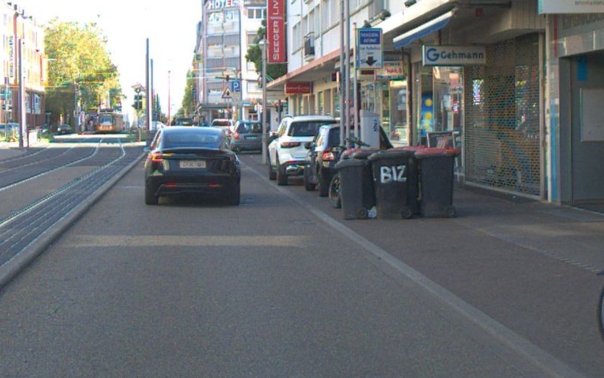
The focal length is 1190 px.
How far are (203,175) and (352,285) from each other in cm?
1065

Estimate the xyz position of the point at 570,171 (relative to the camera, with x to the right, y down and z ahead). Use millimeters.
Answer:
(4580, -290, 20701)

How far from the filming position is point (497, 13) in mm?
22275

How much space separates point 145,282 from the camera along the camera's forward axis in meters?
11.4

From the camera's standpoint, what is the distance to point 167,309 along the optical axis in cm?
976

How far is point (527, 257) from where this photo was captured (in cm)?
1338

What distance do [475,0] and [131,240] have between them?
8.81m

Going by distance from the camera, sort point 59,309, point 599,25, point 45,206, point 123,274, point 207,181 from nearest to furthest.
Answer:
1. point 59,309
2. point 123,274
3. point 599,25
4. point 45,206
5. point 207,181

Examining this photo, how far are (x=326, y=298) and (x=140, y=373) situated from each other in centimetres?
358

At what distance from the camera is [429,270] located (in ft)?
40.9

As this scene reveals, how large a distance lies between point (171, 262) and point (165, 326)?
4072 mm

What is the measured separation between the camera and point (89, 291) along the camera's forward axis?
1077 centimetres

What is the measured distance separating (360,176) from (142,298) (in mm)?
9421

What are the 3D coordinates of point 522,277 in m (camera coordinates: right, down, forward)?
(2.14, 0.82, 11.80)

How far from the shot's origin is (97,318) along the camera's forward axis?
9394 millimetres

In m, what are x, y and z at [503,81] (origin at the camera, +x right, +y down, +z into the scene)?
(4.03, -2.07, 24.05)

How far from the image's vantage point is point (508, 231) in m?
16.3

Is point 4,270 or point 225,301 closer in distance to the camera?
point 225,301

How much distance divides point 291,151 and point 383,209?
10.2m

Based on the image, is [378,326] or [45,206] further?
[45,206]

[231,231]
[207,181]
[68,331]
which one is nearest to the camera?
[68,331]

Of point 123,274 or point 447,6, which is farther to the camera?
point 447,6

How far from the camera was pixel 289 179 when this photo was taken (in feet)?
99.6
